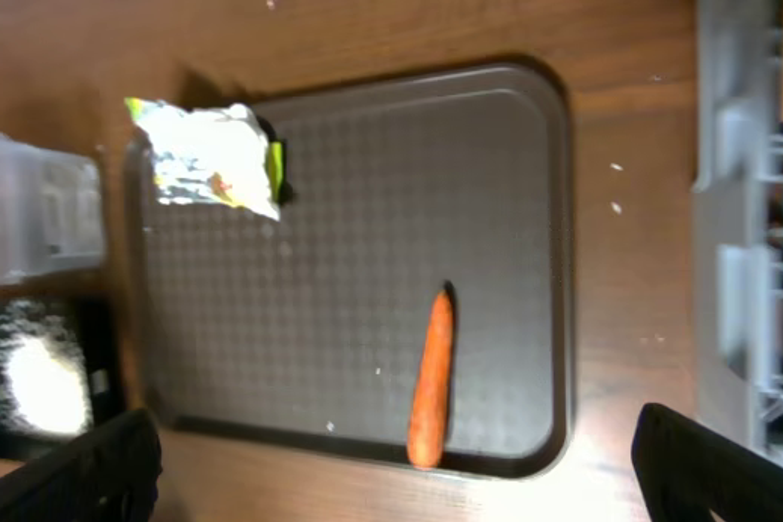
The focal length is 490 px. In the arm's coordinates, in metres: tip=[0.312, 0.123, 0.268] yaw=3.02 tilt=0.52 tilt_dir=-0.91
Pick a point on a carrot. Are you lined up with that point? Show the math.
Carrot: at (427, 421)
Going straight down, the gripper lands at: (532, 295)
Offset right in the image ≈ -0.070 m
Offset up in the image ≈ -0.094 m
Image right, in the arm's axes = (cos(yaw), sin(yaw)) = (cos(3.02), sin(3.02)) = (-0.993, 0.121)
Image up, in the arm's axes = (-sin(yaw), cos(yaw)) = (-0.121, -0.993)
Move = offset right × image right + offset up × image up = -0.070 × (-0.993, 0.121) + (-0.094) × (-0.121, -0.993) = (0.081, 0.085) m
Goal = tip + move = (0.312, 0.123) + (0.081, 0.085) = (0.393, 0.208) m
Distance to move = √(0.081² + 0.085²) = 0.117 m
Lined up (within 0.02 m)? 0.117 ≥ 0.02, so no
